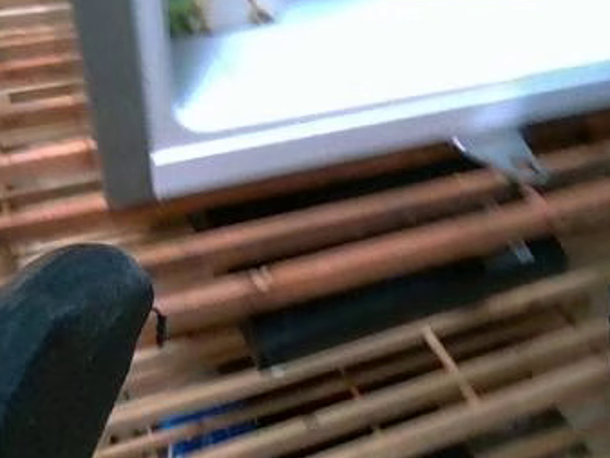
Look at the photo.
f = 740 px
I want to know how far point (238, 22) is from the camera. I need it in metres. Roughly is fine.
About 0.38 metres.

What's nearer the camera in this picture, point (96, 201) or point (545, 129)?
Point (96, 201).

Estimate the distance that separates point (238, 22) and point (29, 446). I need it in metres. Roughly is fine.
About 0.33 metres.

Which of these two is further from the camera: point (4, 386), point (230, 156)?
Point (230, 156).

Estimate the real-world distance between point (96, 201) and point (230, 156). I need it in metres. Roughly is fine.
About 0.06 metres.

please estimate depth for point (29, 446)
I need it in metres. Roughly is fine.
About 0.07 metres.

is point (308, 162) closer than 0.2 metres to the camera
No.

